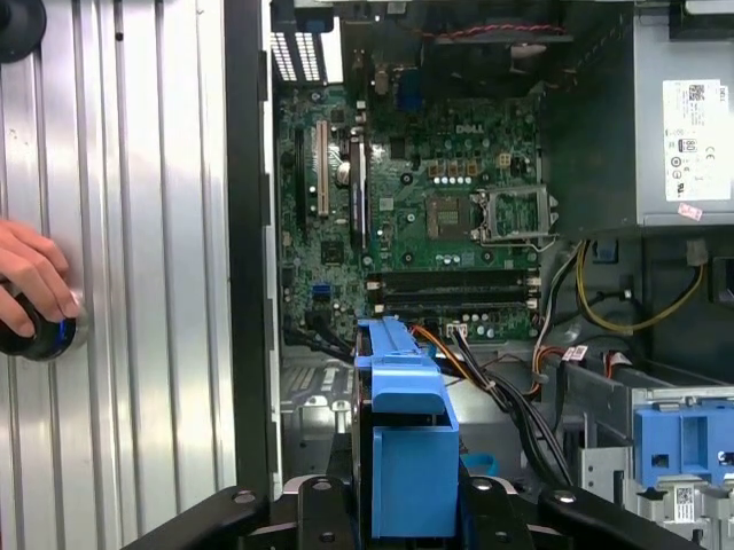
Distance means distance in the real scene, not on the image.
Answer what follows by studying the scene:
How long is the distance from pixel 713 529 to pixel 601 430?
0.085m

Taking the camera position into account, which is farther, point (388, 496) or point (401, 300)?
point (401, 300)

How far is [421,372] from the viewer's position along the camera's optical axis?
12.2cm

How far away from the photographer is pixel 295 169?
425mm

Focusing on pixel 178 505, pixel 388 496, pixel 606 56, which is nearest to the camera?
pixel 388 496

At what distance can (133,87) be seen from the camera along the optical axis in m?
0.445

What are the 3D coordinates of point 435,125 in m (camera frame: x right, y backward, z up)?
(0.067, -0.430, 0.147)

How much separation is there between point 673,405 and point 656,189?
0.139 meters

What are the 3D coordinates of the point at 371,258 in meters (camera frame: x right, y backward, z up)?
(0.006, -0.428, 0.021)

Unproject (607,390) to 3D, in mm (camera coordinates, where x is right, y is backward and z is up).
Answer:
(170, -317, -77)

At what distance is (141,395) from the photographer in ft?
1.466

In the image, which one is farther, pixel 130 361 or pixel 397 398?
pixel 130 361

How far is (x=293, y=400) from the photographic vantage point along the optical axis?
0.302 m

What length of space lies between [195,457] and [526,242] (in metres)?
0.383

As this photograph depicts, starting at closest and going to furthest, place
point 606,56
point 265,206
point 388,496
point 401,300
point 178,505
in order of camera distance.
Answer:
1. point 388,496
2. point 265,206
3. point 606,56
4. point 401,300
5. point 178,505

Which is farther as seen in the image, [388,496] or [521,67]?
[521,67]

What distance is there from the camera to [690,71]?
291mm

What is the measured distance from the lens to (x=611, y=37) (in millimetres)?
313

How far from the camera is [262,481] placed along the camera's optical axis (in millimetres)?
274

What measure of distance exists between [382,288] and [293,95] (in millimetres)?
200

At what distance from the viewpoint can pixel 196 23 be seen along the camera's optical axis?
446 millimetres

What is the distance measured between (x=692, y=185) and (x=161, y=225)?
440mm

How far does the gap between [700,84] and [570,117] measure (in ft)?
0.322
